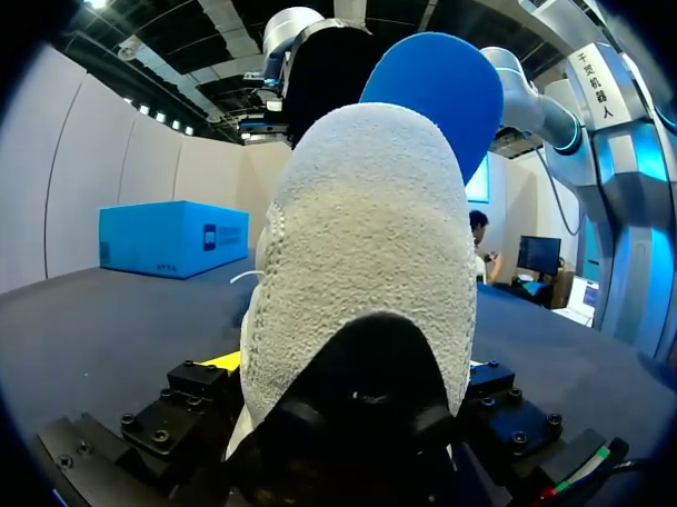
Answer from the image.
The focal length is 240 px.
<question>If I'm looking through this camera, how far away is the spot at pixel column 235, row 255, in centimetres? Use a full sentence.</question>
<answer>Relative to the camera, the spot at pixel column 235, row 255 sits at a depth of 60.6 centimetres.</answer>
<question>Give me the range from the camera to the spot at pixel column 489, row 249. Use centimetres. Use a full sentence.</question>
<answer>From the viewpoint of this photo, the spot at pixel column 489, row 249 is 208.9 centimetres away.</answer>
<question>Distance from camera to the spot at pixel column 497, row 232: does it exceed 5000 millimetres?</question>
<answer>Nope</answer>
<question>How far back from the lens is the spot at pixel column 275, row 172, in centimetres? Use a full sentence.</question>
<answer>The distance between the lens and the spot at pixel column 275, row 172 is 253.3 centimetres.</answer>
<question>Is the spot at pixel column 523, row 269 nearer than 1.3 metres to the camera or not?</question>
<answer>Nope</answer>
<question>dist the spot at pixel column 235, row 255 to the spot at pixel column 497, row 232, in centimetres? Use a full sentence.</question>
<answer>Measured in 3D, the distance from the spot at pixel column 235, row 255 to the spot at pixel column 497, row 232 is 247.9 centimetres.</answer>
